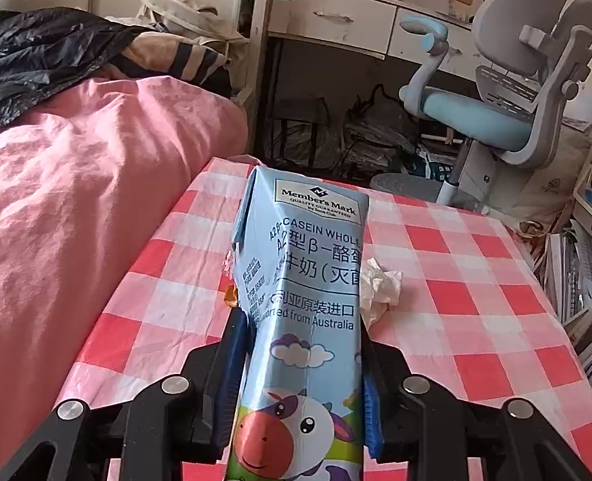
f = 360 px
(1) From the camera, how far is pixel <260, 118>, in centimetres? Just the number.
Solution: 134.3
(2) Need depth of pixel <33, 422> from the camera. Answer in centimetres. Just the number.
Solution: 17.1
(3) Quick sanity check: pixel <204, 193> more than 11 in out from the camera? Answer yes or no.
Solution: Yes.
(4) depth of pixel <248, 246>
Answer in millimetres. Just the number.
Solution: 130
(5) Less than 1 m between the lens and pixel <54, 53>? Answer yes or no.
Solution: Yes.
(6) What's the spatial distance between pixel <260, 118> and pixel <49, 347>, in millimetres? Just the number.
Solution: 1262
